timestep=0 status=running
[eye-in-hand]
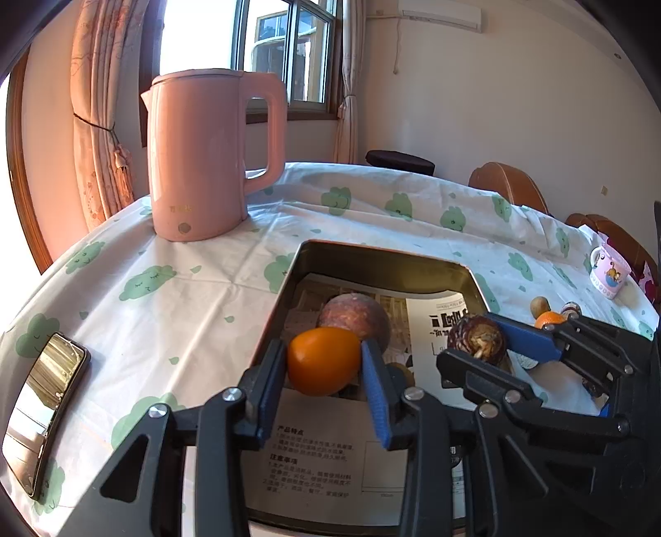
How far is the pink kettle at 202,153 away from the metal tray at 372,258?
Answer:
In the real scene, the pink kettle at 202,153 and the metal tray at 372,258 are separated by 22.3 cm, point to point.
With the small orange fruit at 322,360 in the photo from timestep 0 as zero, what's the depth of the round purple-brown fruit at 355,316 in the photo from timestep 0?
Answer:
From the viewpoint, the round purple-brown fruit at 355,316 in the photo from timestep 0 is farther than the small orange fruit at 322,360 in the photo from timestep 0 by approximately 3.8 cm.
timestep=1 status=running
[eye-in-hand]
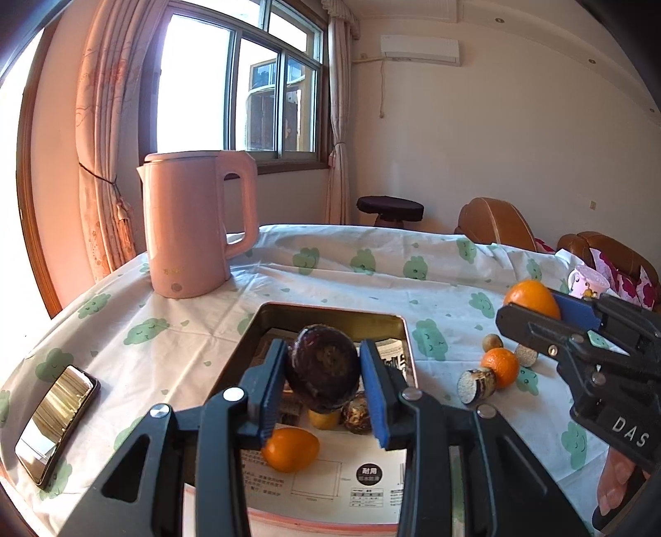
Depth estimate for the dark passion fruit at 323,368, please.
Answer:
The dark passion fruit at 323,368 has a depth from the camera of 10.4 cm.
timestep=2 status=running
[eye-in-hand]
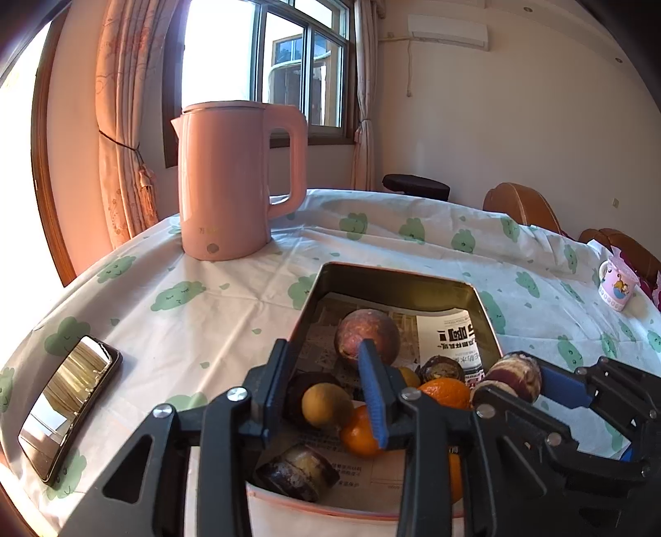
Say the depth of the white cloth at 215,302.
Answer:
Relative to the camera, the white cloth at 215,302 sits at a depth of 25.1 cm.
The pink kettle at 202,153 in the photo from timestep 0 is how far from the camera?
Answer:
The pink kettle at 202,153 in the photo from timestep 0 is at a depth of 23.9 cm.
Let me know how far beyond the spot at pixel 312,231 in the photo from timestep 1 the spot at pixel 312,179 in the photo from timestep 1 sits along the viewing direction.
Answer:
Seen from the camera, the spot at pixel 312,179 in the photo from timestep 1 lies further off than the spot at pixel 312,231 in the photo from timestep 1 by about 159.3 cm.
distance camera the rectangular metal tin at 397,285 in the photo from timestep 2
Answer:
The estimated depth of the rectangular metal tin at 397,285 in the photo from timestep 2 from the camera is 23.7 cm.
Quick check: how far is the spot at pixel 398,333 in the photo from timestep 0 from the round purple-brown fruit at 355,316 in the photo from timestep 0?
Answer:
The distance from the spot at pixel 398,333 in the photo from timestep 0 to the round purple-brown fruit at 355,316 in the photo from timestep 0 is 6.8 cm.
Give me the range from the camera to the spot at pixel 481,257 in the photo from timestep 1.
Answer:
The distance from the camera to the spot at pixel 481,257 in the photo from timestep 1 is 41.5 cm.
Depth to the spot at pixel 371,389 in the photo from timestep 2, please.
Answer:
The range from the camera to the spot at pixel 371,389 in the photo from timestep 2 is 8.6 cm.
